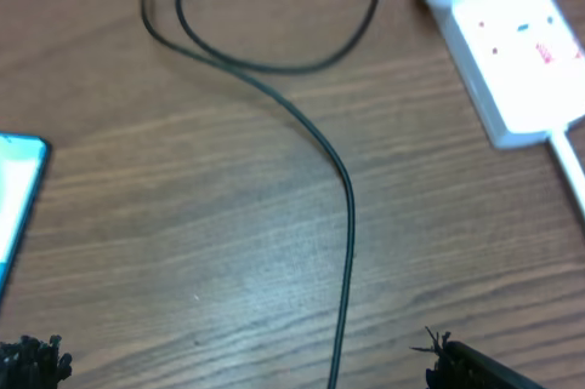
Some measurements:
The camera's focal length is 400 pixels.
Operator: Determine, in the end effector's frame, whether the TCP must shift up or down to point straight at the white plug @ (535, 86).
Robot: up
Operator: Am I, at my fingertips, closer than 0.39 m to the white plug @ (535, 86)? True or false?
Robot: true
